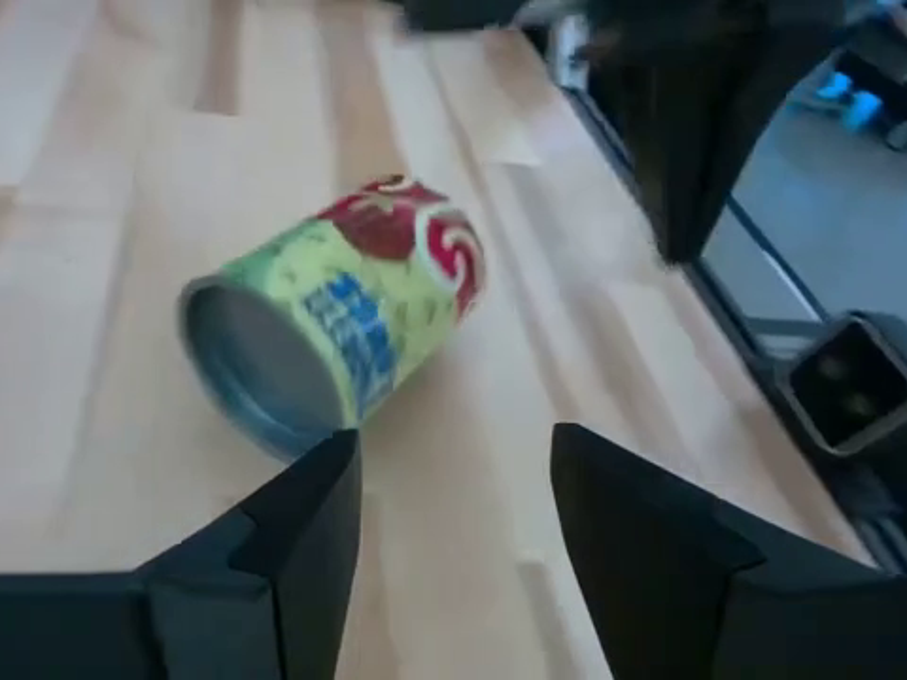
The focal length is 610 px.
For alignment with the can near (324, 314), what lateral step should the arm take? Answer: The left-right offset of the can near (324, 314) with respect to the end effector is 2.9 cm left.
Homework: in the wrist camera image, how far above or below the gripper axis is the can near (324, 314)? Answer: Measured in the wrist cam image, the can near (324, 314)'s vertical distance from the end effector's aim line is 1.0 cm up.
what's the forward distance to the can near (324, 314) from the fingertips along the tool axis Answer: In the gripper's forward direction, the gap from the tips to the can near (324, 314) measures 5.1 cm.
